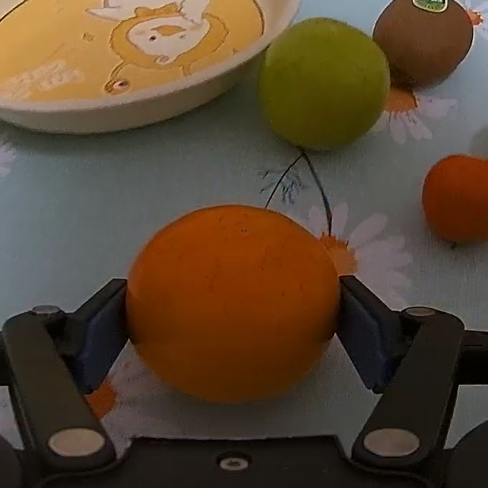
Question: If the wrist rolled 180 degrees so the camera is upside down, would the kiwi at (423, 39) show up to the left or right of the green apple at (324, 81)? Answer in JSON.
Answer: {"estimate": "left"}

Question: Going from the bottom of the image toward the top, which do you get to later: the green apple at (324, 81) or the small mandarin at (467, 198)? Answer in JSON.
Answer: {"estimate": "the green apple"}

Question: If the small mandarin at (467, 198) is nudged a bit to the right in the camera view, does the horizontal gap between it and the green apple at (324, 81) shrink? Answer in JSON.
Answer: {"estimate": "no"}

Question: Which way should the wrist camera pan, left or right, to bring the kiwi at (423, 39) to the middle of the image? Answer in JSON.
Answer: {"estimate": "right"}

